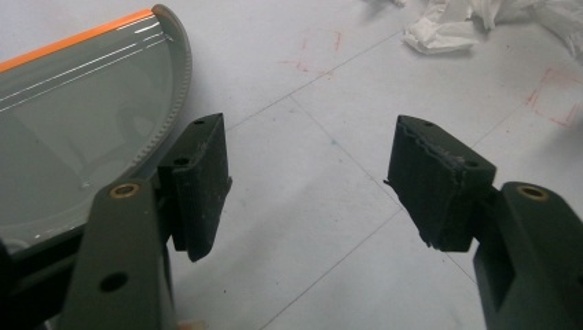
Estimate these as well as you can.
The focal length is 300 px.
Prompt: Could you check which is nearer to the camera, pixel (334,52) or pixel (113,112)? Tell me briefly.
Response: Closer: pixel (113,112)

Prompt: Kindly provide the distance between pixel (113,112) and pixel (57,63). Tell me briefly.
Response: roughly 5.9cm

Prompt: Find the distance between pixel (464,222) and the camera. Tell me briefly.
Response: Around 8.0cm.

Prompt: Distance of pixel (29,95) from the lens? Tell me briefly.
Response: Looks like 17.9cm.

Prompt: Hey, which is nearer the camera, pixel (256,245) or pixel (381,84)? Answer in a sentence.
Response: I'd say pixel (256,245).

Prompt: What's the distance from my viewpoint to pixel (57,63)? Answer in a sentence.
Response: Its depth is about 19.1cm.

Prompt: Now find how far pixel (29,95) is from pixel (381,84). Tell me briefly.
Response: Somewhere around 21.7cm.

